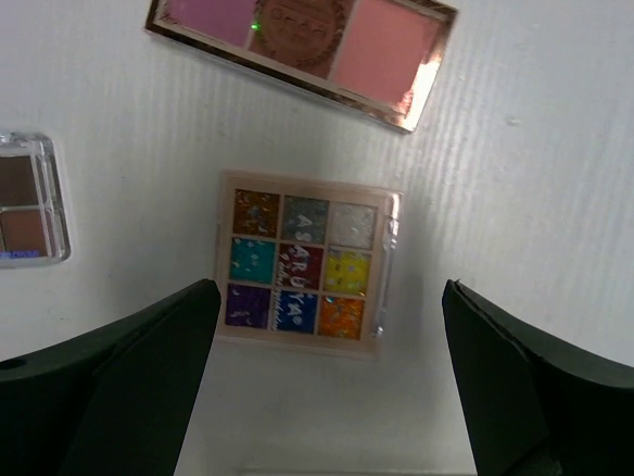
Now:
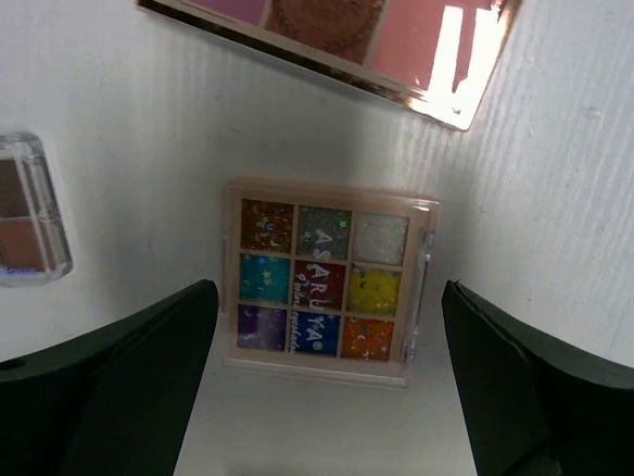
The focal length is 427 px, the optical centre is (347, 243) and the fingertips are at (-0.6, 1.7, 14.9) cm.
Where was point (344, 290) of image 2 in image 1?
[321, 271]
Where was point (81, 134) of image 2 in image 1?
[88, 135]
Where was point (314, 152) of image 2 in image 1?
[292, 151]
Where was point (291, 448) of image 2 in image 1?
[267, 426]
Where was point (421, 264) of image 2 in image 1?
[388, 248]
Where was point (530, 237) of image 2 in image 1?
[471, 225]
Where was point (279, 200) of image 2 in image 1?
[267, 190]
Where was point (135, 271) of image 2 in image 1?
[130, 256]
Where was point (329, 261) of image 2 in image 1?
[309, 244]
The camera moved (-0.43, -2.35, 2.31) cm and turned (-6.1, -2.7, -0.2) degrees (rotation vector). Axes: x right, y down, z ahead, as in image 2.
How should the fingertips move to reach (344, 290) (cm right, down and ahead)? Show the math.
Same point in image 1: (321, 271)
Lens distortion: small
With the camera's turn undone = (321, 271) rotated by (6.1, 2.7, 0.2) degrees = (341, 225)
Disparity in y = 225 - 290 = -65 px
Pixels from centre = 225 - 243 = -18 px
Depth = (focal length * move down - pixels from centre * move ahead) / disparity = (427 * (-2.35) - (-18) * 2.31) / (-65) = (-1003.45 - (-41.58)) / (-65) = -961.87 / (-65) = 14.8 cm
Right of the camera = (x - centre x) * depth / focal length = (344 - 347) * 14.8 / 427 = -0.1 cm
Down from the camera = (y - centre y) * depth / focal length = (290 - 243) * 14.8 / 427 = 1.6 cm
Offset = (right, down, depth) - fingertips = (-0.1, 1.6, 14.8) - (-0.6, 1.7, 14.9) = (0.5, -0.1, -0.1) cm
Between the fingers? yes
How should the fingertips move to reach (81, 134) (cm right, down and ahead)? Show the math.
Same point in image 1: (88, 135)
Lens distortion: small
With the camera's turn undone = (88, 135) rotated by (6.1, 2.7, 0.2) degrees = (107, 88)
Disparity in y = 88 - 134 = -46 px
Pixels from centre = 88 - 243 = -155 px
Depth = (focal length * move down - pixels from centre * move ahead) / disparity = (427 * (-2.35) - (-155) * 2.31) / (-46) = (-1003.45 - (-358.05)) / (-46) = -645.4 / (-46) = 14.0 cm
Right of the camera = (x - centre x) * depth / focal length = (81 - 347) * 14.0 / 427 = -8.7 cm
Down from the camera = (y - centre y) * depth / focal length = (134 - 243) * 14.0 / 427 = -3.6 cm
Offset = (right, down, depth) - fingertips = (-8.7, -3.6, 14.0) - (-0.6, 1.7, 14.9) = (-8.1, -5.3, -0.9) cm
Between the fingers? no
